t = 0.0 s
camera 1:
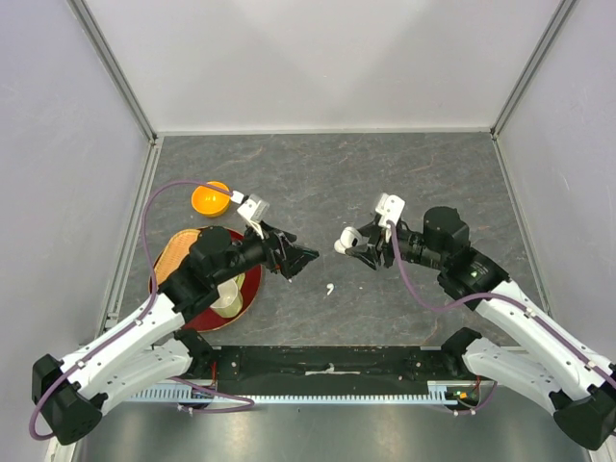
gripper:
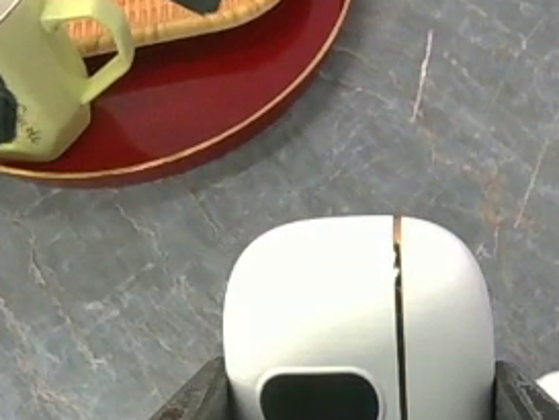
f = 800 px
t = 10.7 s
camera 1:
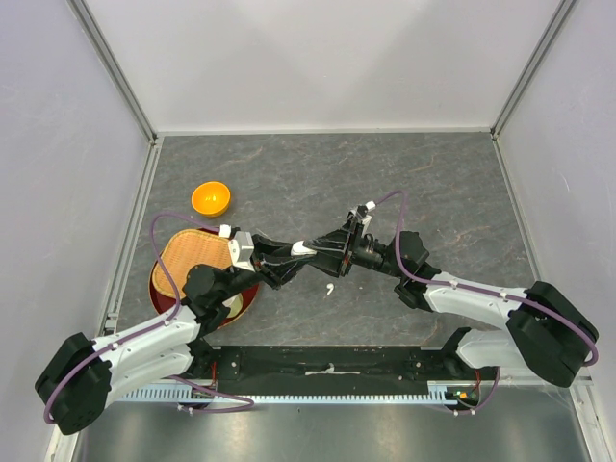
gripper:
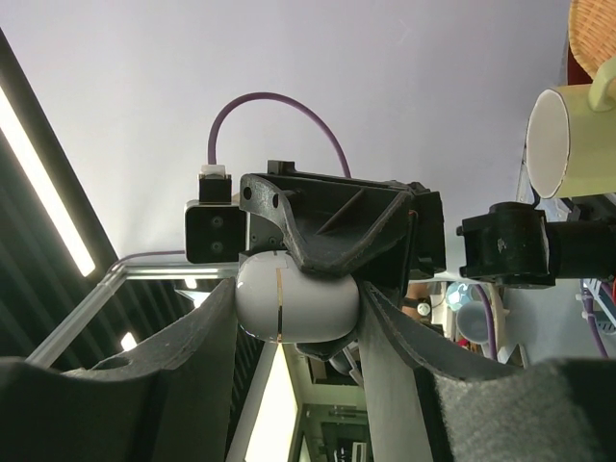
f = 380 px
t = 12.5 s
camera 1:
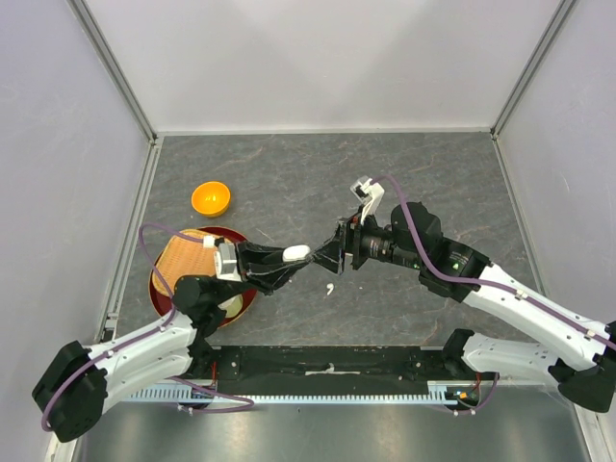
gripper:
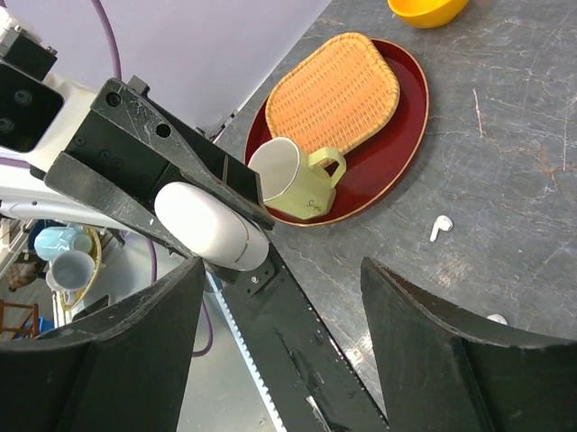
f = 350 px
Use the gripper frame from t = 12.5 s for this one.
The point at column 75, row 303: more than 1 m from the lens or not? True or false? false
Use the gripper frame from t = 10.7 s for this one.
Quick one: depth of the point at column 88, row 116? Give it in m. 0.742
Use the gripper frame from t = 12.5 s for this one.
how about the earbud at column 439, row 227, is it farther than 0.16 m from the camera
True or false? true
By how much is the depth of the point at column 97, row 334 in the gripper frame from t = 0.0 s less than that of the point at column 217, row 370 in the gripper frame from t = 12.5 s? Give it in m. 0.091
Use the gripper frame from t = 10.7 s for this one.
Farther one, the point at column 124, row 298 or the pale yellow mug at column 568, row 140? point at column 124, row 298
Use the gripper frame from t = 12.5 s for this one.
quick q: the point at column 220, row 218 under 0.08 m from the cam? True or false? false
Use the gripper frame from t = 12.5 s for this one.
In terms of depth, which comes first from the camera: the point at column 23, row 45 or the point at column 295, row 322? point at column 23, row 45
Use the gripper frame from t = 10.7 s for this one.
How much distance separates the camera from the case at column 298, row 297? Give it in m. 0.122
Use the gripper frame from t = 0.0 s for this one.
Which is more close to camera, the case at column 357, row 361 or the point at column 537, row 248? case at column 357, row 361
